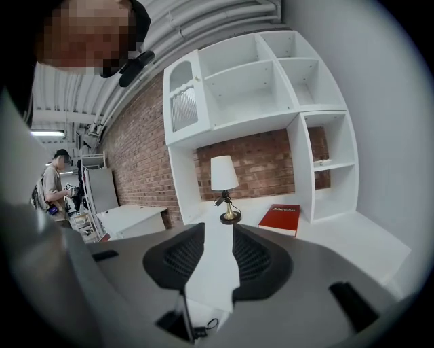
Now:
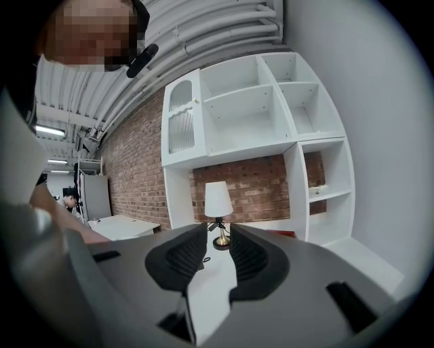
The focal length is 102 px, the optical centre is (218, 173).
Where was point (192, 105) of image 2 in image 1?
[193, 83]
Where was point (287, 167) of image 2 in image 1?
[291, 141]
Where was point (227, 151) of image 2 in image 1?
[231, 123]
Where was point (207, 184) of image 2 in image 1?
[212, 159]
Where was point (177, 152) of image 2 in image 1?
[181, 129]
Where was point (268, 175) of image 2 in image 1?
[272, 150]
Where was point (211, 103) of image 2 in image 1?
[212, 80]
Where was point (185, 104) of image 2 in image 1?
[186, 83]
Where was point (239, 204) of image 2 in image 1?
[244, 180]
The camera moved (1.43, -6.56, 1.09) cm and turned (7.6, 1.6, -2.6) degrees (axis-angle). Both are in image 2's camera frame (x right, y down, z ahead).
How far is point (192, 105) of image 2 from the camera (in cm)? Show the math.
Match in image 1: (193, 83)
Lens distortion: too large to triangulate
Estimated depth ≈ 51.4 cm
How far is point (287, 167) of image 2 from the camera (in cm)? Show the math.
Match in image 1: (291, 141)
Lens distortion: too large to triangulate
Estimated depth ≈ 53.9 cm
